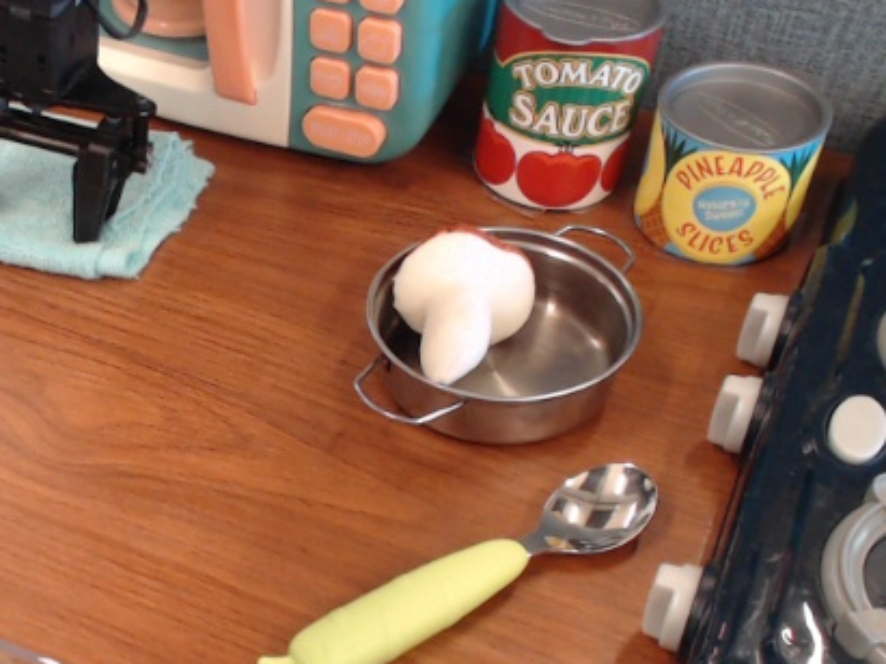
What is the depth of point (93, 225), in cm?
54.7
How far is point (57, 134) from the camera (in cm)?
53.6
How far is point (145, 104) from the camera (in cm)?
52.2
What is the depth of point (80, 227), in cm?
55.0
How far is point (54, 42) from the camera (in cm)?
50.6
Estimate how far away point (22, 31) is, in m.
0.505
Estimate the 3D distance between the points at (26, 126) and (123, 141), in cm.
4.1
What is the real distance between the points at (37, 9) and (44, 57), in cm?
1.9
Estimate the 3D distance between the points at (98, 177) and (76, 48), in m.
0.052
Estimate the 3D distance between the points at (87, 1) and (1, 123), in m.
0.061
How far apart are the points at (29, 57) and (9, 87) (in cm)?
1.7
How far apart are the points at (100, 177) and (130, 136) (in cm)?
2.0
